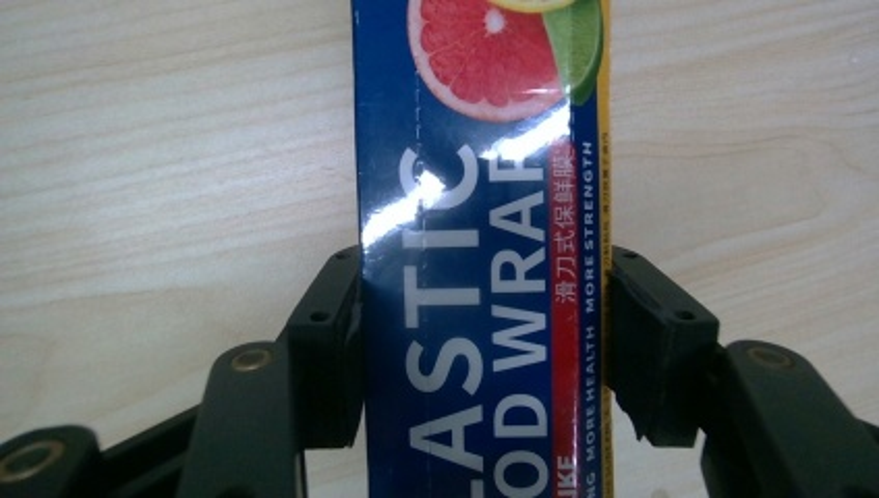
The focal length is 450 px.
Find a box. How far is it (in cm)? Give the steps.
Location: (479, 73)
Edges: (362, 249), (607, 248)
Apparent size = sqrt((607 - 362)^2 + (249 - 248)^2) = 245 px
Real size ≈ 3.9 cm
Distance = focal length * real size / apparent size = 450 * 3.9 / 245 = 7.2 cm
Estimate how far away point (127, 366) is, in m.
0.13
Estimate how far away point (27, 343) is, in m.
0.13
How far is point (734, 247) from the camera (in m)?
0.15
